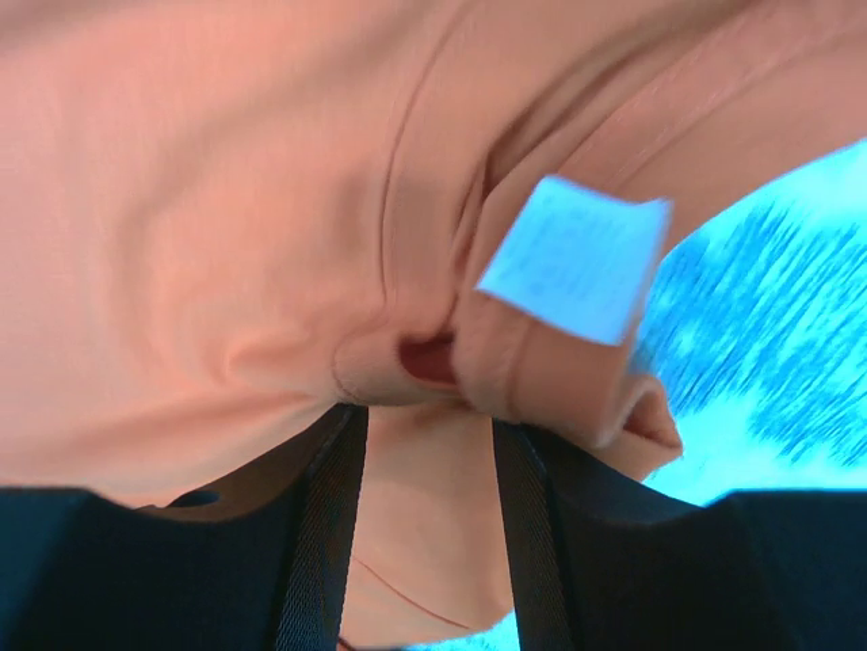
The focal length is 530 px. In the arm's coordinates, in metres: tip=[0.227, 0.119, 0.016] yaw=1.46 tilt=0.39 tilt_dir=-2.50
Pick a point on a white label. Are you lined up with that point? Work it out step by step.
White label: pixel (573, 263)
Where the gripper would land: (429, 399)
Error right in the image ~ 0.034 m
Error up in the image ~ 0.049 m
Image right, in the arm's axes = (cos(yaw), sin(yaw)) = (cos(1.46), sin(1.46)) = (0.111, 0.994)
Image up, in the arm's axes = (-sin(yaw), cos(yaw)) = (-0.994, 0.111)
Move = error right * image right + error up * image up = 0.034 * (0.111, 0.994) + 0.049 * (-0.994, 0.111) = (-0.045, 0.039) m
Goal = tip + move = (0.227, 0.119) + (-0.045, 0.039) = (0.182, 0.158) m
Distance to move = sqrt((-0.045)**2 + 0.039**2) = 0.060 m
Lined up (within 0.02 m)? 0.060 >= 0.02, so no
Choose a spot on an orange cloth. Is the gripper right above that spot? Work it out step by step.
Orange cloth: pixel (263, 197)
Where the gripper would land: (429, 399)
Error right in the image ~ -0.040 m
Error up in the image ~ 0.055 m
Image right, in the arm's axes = (cos(yaw), sin(yaw)) = (cos(1.46), sin(1.46)) = (0.111, 0.994)
Image up, in the arm's axes = (-sin(yaw), cos(yaw)) = (-0.994, 0.111)
Move = error right * image right + error up * image up = -0.040 * (0.111, 0.994) + 0.055 * (-0.994, 0.111) = (-0.059, -0.034) m
Goal = tip + move = (0.227, 0.119) + (-0.059, -0.034) = (0.168, 0.085) m
Distance to move = sqrt((-0.059)**2 + (-0.034)**2) = 0.068 m
Lined up (within 0.02 m)? 0.068 >= 0.02, so no
